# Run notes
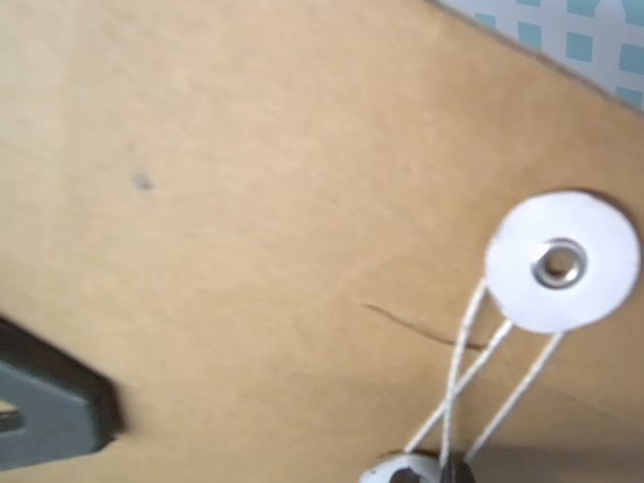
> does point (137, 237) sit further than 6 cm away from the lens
Yes.
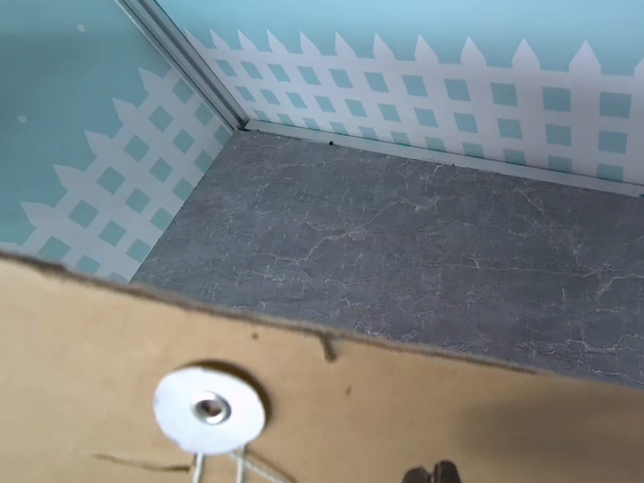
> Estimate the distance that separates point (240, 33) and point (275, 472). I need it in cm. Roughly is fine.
67
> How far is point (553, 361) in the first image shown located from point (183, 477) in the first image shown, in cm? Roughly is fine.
10
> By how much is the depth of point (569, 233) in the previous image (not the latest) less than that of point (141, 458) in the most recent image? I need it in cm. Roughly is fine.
6
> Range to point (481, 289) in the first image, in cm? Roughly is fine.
7
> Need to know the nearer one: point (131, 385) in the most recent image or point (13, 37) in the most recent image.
point (131, 385) in the most recent image
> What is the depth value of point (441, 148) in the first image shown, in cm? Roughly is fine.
6
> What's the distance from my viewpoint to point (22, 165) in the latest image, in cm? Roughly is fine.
70
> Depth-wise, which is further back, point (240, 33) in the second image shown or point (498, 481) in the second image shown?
point (240, 33) in the second image shown
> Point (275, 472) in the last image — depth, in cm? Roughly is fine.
12
